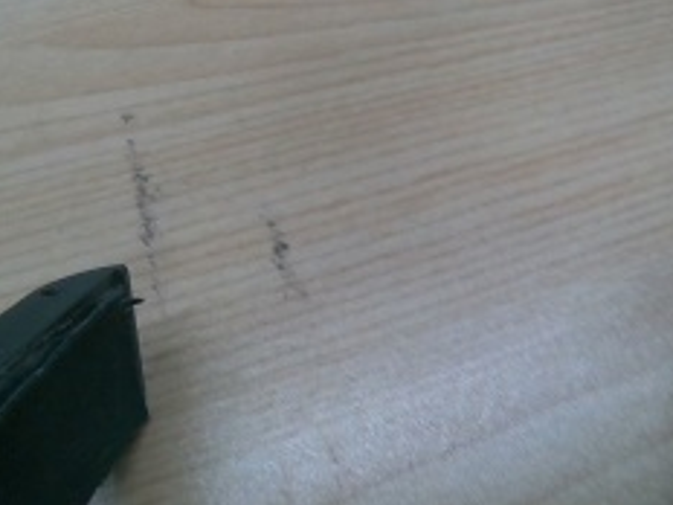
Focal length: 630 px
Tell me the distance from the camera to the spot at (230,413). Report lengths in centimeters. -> 9.6
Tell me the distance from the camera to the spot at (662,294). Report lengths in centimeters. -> 10.0
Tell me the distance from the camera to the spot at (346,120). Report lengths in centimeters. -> 12.0
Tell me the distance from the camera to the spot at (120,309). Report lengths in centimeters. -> 7.9
